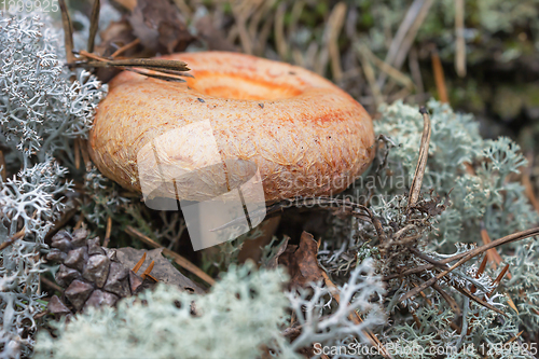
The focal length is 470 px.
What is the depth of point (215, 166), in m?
0.126
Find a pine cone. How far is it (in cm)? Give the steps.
Position in the image: (90, 274)
Opposite edges: (49, 253), (136, 293)
Size in pixels = √((136 - 49)² + (293 - 253)²) = 96 px
Real size ≈ 2.5 cm
Depth = focal length · real size / size in pixels = 470 · 2.5 / 96 = 12.2 cm
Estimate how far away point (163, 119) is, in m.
0.130
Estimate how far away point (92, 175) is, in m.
0.152
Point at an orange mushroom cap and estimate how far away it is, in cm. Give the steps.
Position in the image: (238, 125)
Opposite edges: (94, 125), (372, 134)
Size in pixels = √((372 - 94)² + (134 - 125)²) = 278 px
Real size ≈ 8.0 cm
Depth = focal length · real size / size in pixels = 470 · 8.0 / 278 = 13.5 cm
